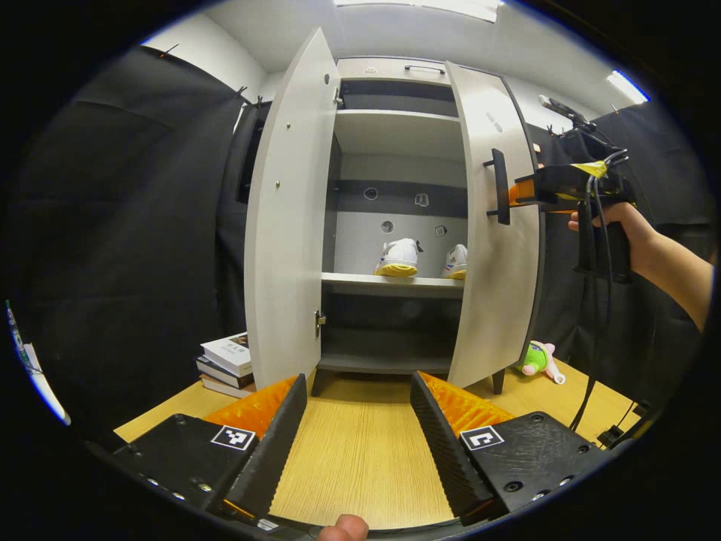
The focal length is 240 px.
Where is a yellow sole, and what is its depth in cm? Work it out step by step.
Pixel: (393, 269)
Edges: (378, 269), (416, 271)
Size in the image = √((416 - 378)² + (271 - 269)²) = 38 px
Physical size ≈ 7.5 cm
Distance from the camera = focal length × physical size / size in the image = 240 × 7.5 / 38 = 47.4 cm
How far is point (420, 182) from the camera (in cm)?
70.0
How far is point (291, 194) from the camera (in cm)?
31.6
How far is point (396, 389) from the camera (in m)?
0.53
